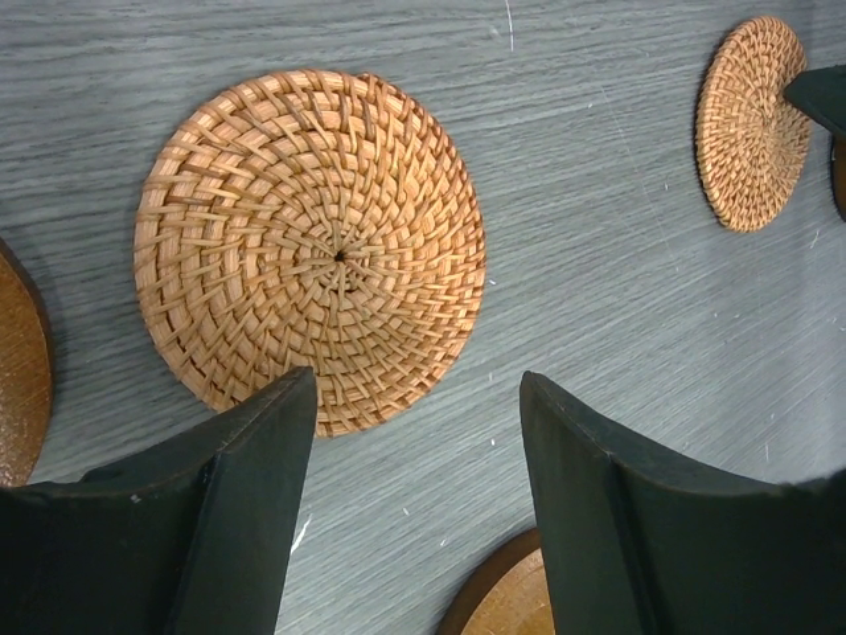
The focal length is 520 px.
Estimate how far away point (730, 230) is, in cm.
26.5
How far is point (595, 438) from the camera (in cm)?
9.2
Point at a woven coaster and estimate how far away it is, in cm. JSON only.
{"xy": [311, 252], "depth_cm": 14.6}
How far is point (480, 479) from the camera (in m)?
0.202
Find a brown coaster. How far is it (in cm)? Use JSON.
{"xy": [510, 597], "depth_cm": 20.9}
